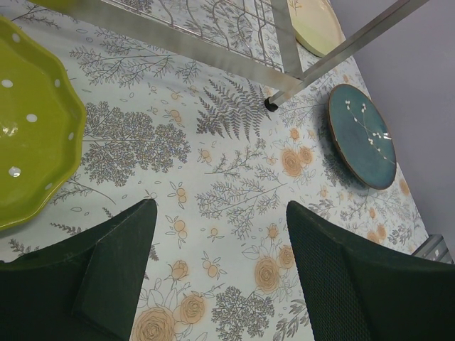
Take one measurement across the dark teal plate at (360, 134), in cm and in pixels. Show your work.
True span ≈ 21.3 cm
Edge pixels: (336, 86), (386, 187)
Apparent span = √((386 - 336)² + (187 - 86)²) = 113 px
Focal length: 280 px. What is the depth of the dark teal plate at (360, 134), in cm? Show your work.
Distance = focal length · true span / apparent span = 280 · 21.3 / 113 = 52.8 cm
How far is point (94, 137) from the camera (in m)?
0.270
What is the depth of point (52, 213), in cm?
23.2
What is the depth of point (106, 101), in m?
0.288
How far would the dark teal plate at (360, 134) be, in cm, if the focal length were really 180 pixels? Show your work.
Distance = focal length · true span / apparent span = 180 · 21.3 / 113 = 33.9 cm
